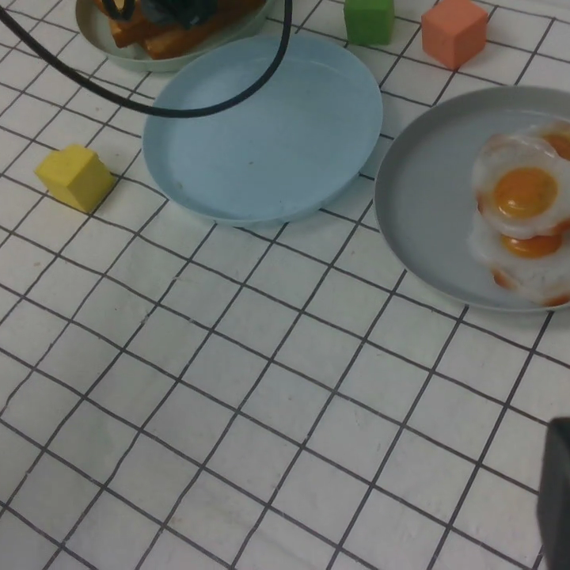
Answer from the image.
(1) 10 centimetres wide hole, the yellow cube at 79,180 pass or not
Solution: yes
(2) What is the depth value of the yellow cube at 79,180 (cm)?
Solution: 53.8
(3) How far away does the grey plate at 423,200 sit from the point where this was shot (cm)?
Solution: 51.1
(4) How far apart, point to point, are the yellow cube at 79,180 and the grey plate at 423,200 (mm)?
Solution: 255
